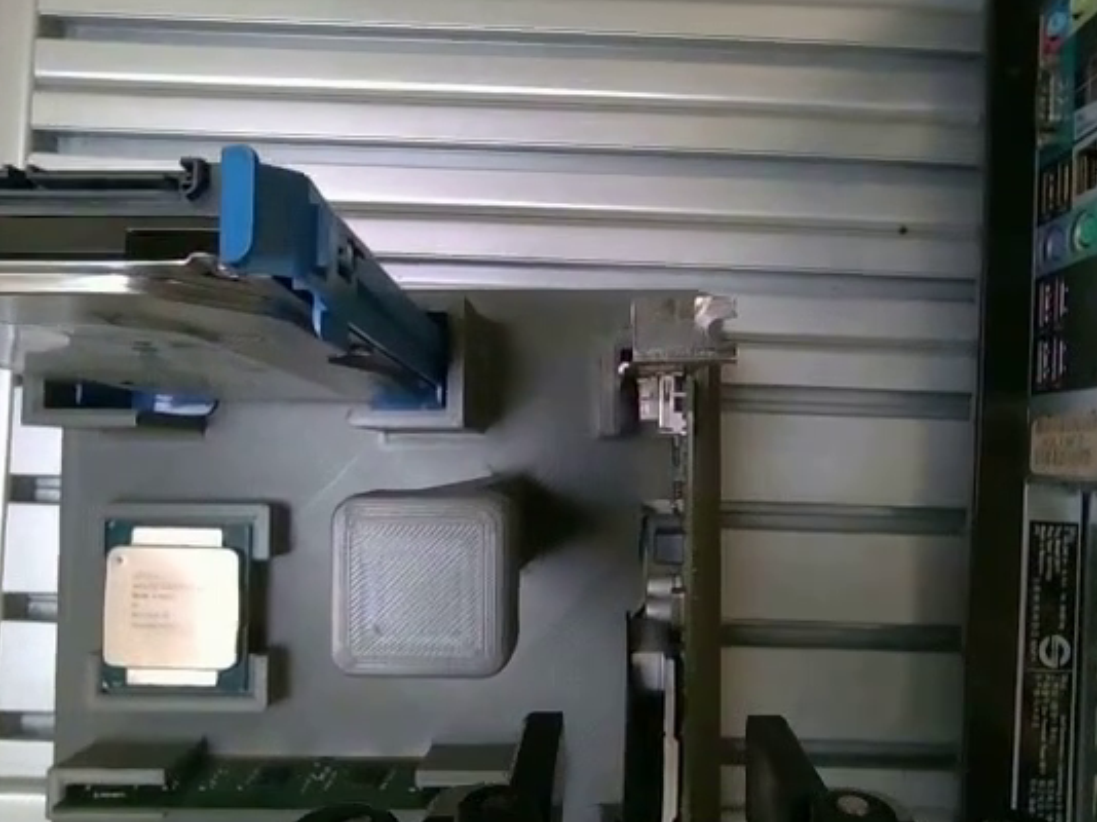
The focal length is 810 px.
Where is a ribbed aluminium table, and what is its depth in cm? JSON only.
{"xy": [496, 97], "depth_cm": 27.5}
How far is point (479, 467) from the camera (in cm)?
26.5
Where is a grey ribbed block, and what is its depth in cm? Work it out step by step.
Position in the image: (426, 578)
Edges: (331, 580), (518, 580)
Apparent size = 518 - 331 = 187 px
Actual size ≈ 2.9 cm
Depth = focal length · actual size / apparent size = 810 · 2.9 / 187 = 12.6 cm
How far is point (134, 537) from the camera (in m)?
0.25
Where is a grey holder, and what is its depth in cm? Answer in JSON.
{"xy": [557, 446], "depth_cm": 26.5}
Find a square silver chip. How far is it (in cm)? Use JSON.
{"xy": [171, 605], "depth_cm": 24.6}
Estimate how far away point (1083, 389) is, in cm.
22.5
